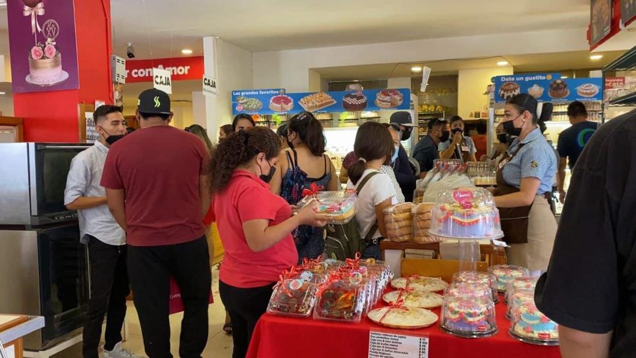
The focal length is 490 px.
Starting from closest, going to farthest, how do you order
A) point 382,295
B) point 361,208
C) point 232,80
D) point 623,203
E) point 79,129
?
point 623,203 → point 382,295 → point 361,208 → point 79,129 → point 232,80

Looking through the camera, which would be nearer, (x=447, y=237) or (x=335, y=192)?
(x=447, y=237)

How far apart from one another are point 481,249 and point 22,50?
4.21 metres

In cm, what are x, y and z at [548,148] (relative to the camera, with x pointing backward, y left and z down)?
(-308, -145, -19)

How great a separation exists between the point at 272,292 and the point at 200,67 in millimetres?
8881

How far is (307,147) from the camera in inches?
126

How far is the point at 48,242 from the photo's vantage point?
3.36 m

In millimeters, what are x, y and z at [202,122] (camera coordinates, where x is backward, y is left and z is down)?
(-11445, 2710, -1320)

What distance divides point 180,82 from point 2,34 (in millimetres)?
4853

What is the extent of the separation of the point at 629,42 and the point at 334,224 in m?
5.54

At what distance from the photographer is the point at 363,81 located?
12.8m

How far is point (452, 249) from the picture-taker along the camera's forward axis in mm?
2518

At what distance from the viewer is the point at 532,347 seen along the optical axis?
1655 millimetres

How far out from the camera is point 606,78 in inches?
196

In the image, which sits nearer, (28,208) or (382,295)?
(382,295)

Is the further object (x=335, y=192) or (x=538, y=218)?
(x=538, y=218)

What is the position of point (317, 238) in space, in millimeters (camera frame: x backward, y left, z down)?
(-2998, 6, 366)

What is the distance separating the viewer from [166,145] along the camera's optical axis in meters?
2.78

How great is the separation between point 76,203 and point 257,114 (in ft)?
19.6

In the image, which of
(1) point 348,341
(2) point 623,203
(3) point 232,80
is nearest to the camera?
(2) point 623,203

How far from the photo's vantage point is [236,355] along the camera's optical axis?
2438 millimetres

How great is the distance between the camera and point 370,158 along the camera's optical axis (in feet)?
9.91

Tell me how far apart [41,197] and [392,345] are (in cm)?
270
